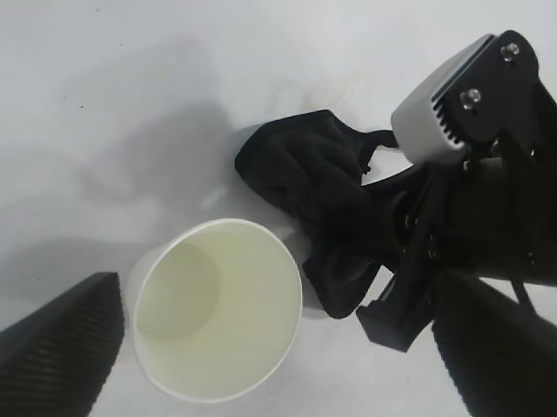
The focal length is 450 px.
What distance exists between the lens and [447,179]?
0.613ft

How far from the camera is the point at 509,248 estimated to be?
0.558 feet

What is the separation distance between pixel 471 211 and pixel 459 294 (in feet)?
0.264

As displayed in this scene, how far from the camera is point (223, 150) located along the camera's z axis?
26.2 centimetres

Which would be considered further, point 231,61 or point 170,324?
point 231,61

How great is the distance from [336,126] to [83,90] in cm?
14.7

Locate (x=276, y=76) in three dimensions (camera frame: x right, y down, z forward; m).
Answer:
(-0.005, -0.076, 0.285)

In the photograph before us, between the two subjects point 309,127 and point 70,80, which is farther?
point 309,127

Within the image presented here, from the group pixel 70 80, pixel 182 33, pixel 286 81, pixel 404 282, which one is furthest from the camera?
pixel 286 81

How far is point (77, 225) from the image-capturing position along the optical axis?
0.220 m

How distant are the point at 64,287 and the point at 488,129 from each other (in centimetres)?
19.8

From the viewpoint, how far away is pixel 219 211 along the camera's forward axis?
25.7cm

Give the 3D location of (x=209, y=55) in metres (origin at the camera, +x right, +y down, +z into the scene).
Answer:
(-0.044, -0.083, 0.263)

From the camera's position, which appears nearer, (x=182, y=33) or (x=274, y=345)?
(x=274, y=345)

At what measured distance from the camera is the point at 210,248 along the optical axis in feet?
0.812

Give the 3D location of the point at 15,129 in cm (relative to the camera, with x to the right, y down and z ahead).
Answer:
(-12.5, -3.2, 21.1)

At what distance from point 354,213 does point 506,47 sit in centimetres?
10.5

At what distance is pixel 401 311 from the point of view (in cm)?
18.2

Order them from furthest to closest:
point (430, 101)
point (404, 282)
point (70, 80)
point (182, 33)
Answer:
1. point (182, 33)
2. point (70, 80)
3. point (404, 282)
4. point (430, 101)

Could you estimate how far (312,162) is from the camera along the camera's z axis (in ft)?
0.848

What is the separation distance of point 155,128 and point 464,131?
157 millimetres

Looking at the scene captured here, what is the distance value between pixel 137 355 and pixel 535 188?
15.4 centimetres

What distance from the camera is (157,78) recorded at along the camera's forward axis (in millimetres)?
247
